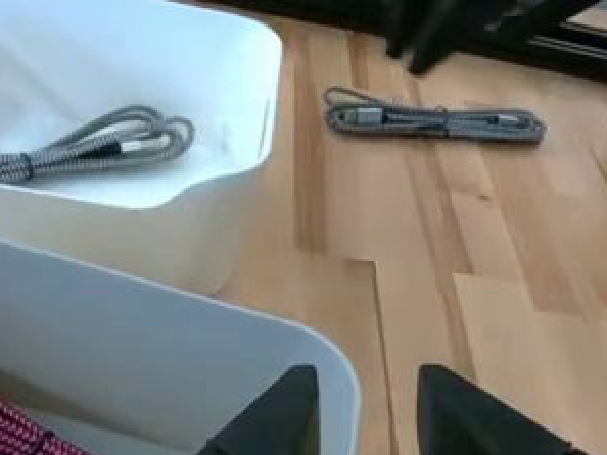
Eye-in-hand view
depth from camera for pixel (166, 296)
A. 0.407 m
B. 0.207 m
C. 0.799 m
B. 0.207 m
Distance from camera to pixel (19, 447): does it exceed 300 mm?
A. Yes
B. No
B. No
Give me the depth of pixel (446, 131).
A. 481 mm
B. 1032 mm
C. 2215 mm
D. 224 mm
A. 481 mm
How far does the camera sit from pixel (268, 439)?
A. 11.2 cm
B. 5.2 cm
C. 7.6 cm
C. 7.6 cm
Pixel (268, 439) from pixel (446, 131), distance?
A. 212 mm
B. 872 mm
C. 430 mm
C. 430 mm
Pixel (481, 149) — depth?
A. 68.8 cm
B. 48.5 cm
B. 48.5 cm
